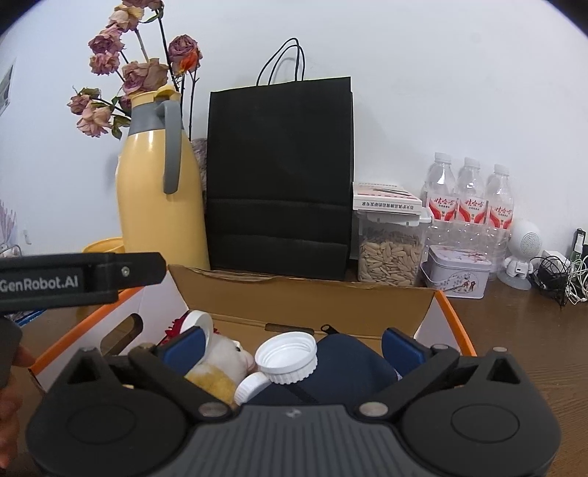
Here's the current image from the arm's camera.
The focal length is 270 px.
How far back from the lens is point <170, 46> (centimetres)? 29.1 cm
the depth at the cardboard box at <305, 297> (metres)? 0.293 m
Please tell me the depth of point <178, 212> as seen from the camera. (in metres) 0.348 m
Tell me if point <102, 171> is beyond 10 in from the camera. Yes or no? yes
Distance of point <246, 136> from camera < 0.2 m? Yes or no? no
